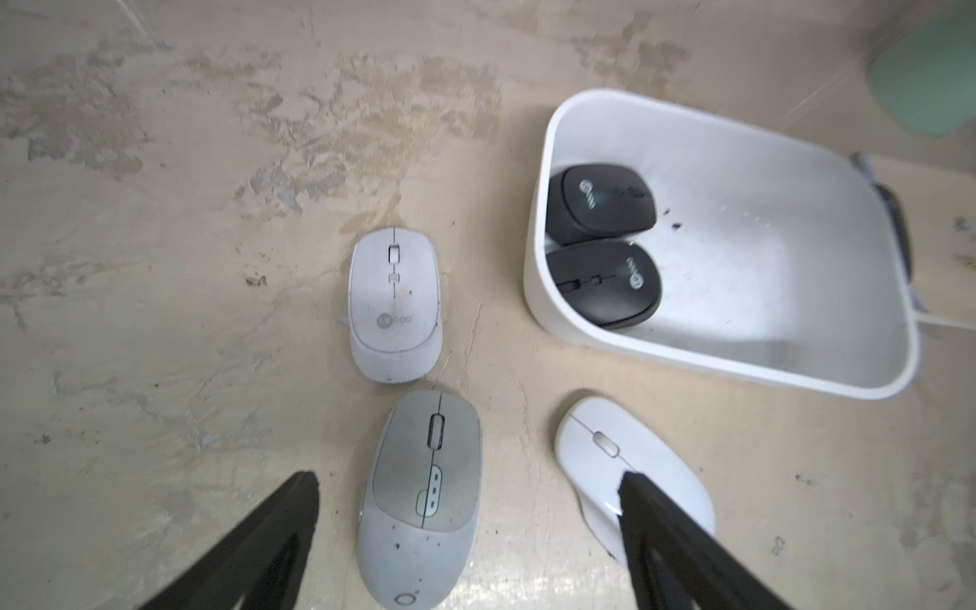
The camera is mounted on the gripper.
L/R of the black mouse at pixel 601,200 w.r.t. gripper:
right
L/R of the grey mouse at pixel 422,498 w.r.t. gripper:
left
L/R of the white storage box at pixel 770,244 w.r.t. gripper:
right
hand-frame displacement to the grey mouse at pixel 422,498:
left: 3 cm, then down: 7 cm, then forward: 5 cm
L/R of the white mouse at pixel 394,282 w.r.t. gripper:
left
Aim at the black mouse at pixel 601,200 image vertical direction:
up
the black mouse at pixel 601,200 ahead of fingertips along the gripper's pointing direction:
17 cm
